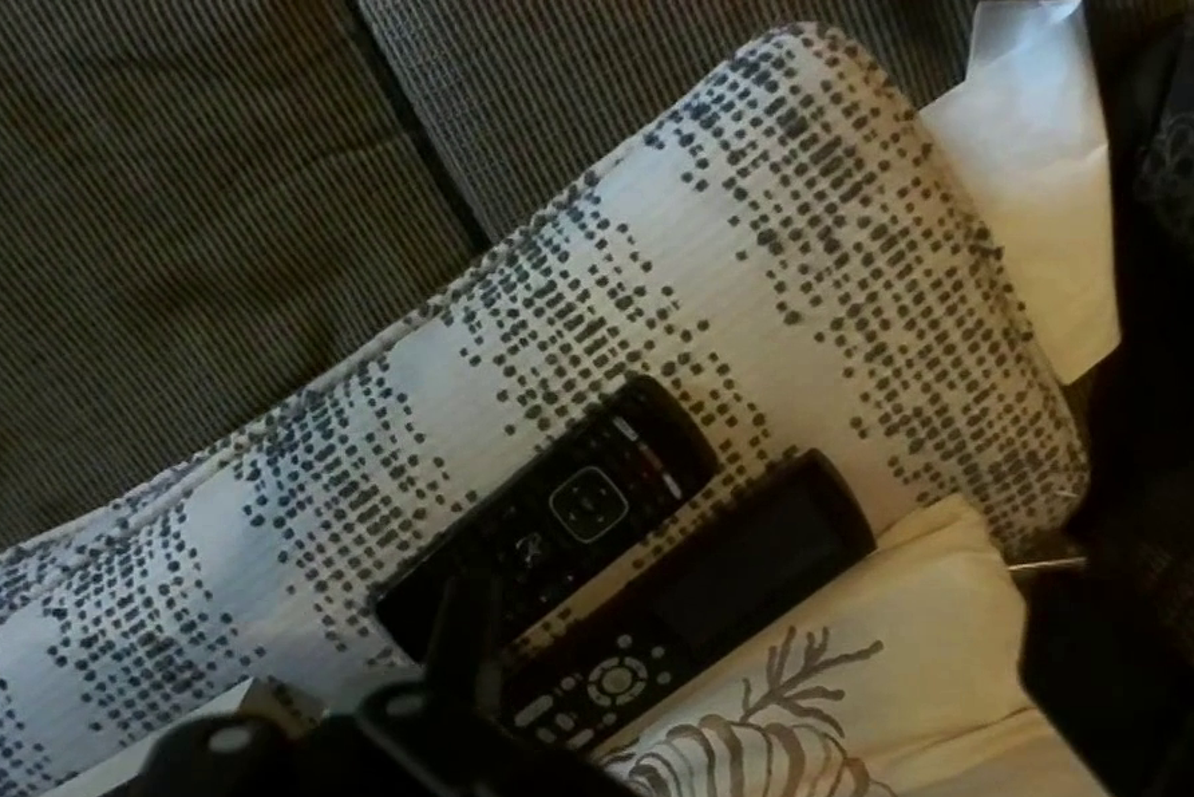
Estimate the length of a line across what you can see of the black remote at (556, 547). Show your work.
Actual span ≈ 5.3 cm
Endpoints: (504, 483), (585, 582)
Apparent span = √((585 - 504)² + (582 - 483)²) = 128 px
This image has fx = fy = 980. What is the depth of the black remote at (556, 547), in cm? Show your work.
Distance = focal length · actual span / apparent span = 980 · 5.3 / 128 = 40.6 cm
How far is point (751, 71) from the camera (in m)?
0.402
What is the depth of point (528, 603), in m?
0.408
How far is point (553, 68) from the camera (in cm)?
50.6
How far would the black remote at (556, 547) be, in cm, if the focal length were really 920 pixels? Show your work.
Distance = focal length · actual span / apparent span = 920 · 5.3 / 128 = 38.1 cm
